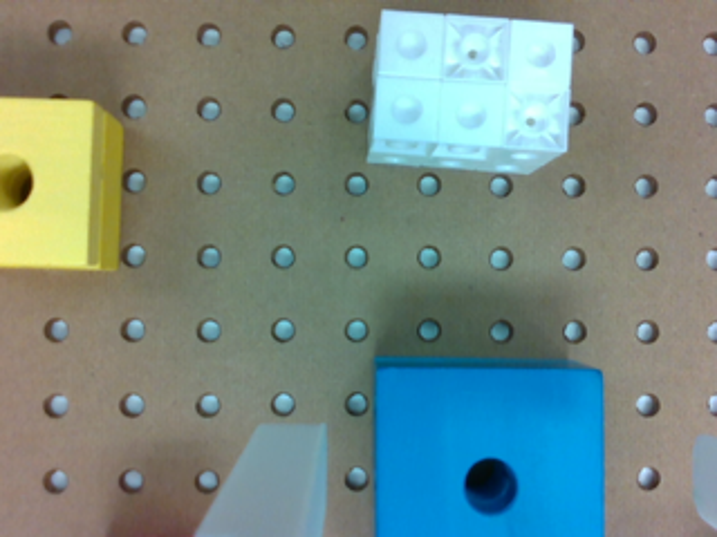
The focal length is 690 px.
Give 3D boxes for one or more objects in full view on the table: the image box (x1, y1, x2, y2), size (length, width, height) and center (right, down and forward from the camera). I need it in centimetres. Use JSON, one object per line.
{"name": "white block", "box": [484, 148, 562, 175], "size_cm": [2.0, 0.3, 3.1], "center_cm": [5.0, -3.4, 22.6]}
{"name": "white block", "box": [426, 145, 488, 170], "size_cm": [1.9, 0.3, 3.0], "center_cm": [3.3, -3.6, 22.6]}
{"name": "white block", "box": [367, 141, 437, 166], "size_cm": [2.0, 0.3, 3.1], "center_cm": [1.4, -3.7, 22.5]}

